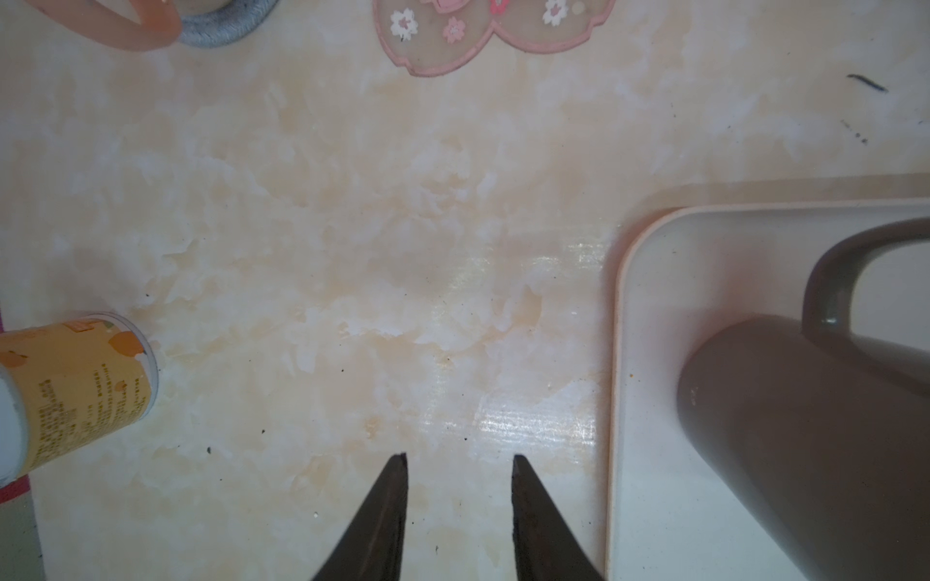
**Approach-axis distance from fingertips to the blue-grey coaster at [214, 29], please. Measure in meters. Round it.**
0.16

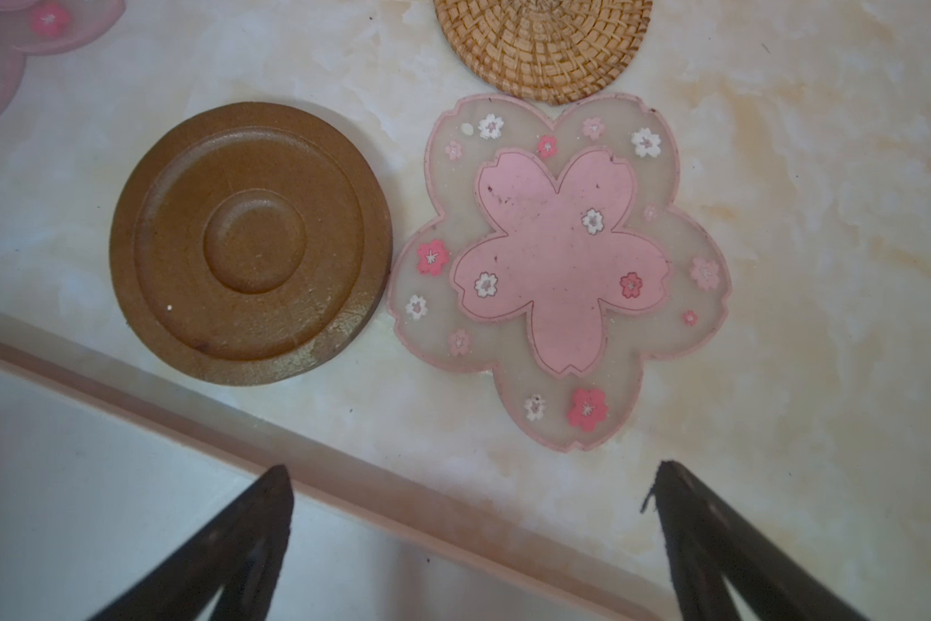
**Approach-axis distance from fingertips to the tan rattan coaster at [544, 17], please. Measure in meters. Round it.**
0.15

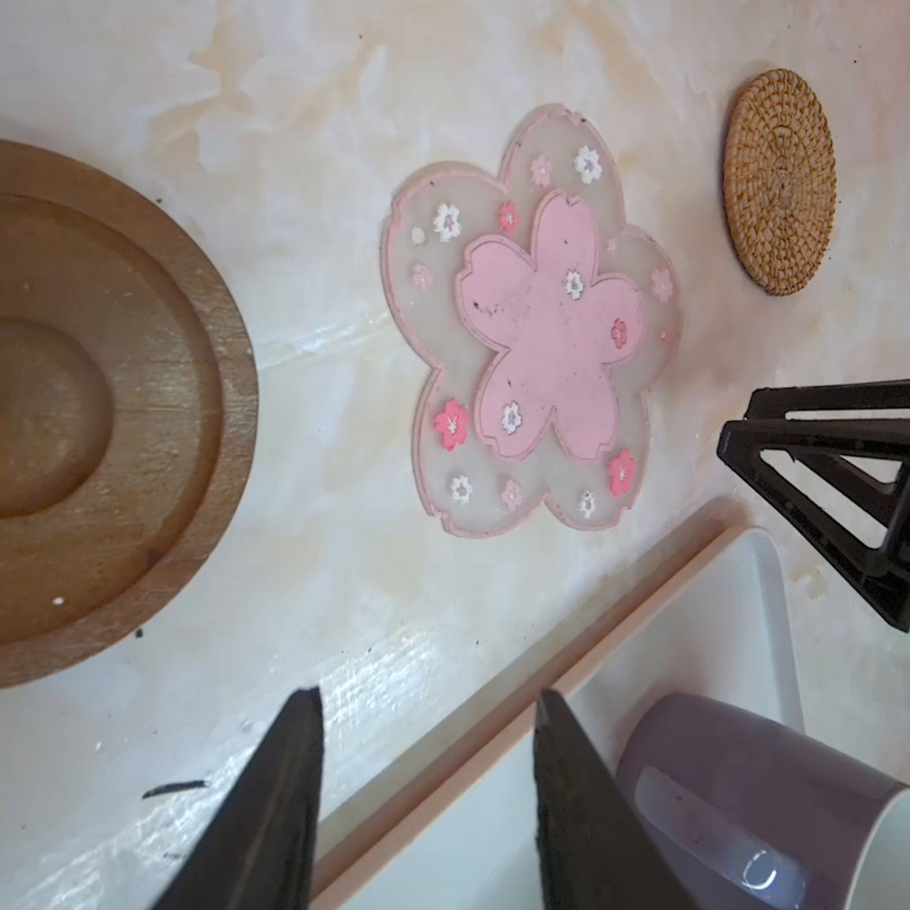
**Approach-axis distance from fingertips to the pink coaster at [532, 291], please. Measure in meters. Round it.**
0.15

